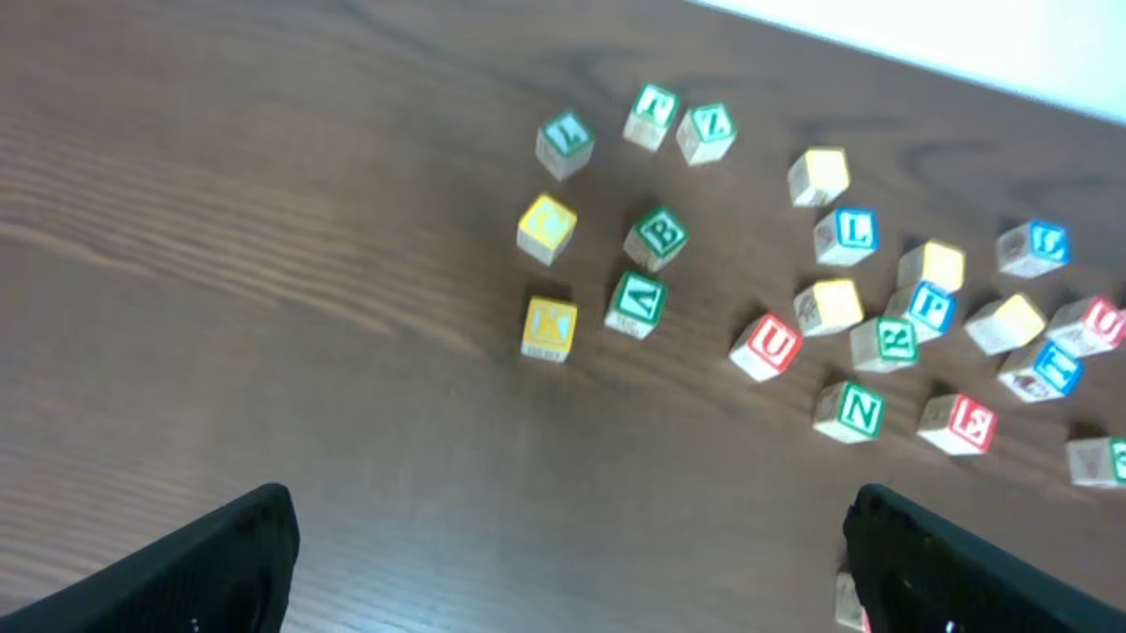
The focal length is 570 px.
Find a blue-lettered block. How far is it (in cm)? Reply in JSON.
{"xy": [847, 234], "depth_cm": 40.6}
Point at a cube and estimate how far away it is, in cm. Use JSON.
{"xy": [565, 139], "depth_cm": 39.8}
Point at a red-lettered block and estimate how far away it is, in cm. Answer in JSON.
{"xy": [959, 422], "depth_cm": 37.5}
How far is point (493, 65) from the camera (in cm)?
44.6
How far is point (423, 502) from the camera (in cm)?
34.7
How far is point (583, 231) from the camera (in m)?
0.414
